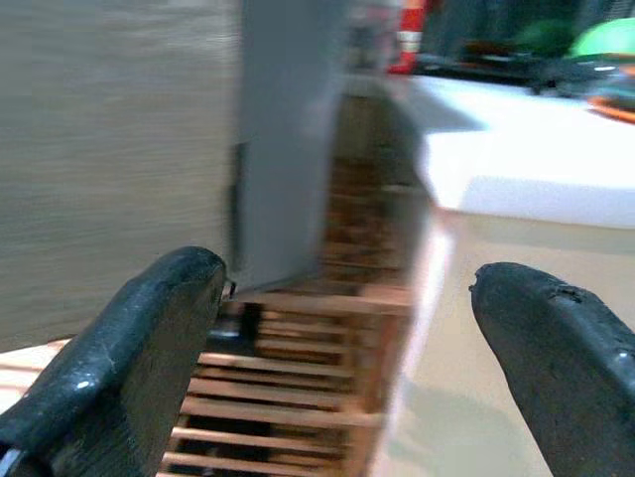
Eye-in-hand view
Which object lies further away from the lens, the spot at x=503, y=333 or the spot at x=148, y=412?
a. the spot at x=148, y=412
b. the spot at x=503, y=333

b

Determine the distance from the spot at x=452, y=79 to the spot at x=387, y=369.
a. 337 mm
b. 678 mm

b

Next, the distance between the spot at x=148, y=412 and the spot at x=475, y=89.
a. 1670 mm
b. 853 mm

b

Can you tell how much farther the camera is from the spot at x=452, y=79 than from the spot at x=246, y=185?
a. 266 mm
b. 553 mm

b

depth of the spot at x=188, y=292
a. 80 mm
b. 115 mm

a

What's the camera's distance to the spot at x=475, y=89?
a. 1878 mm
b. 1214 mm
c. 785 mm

c

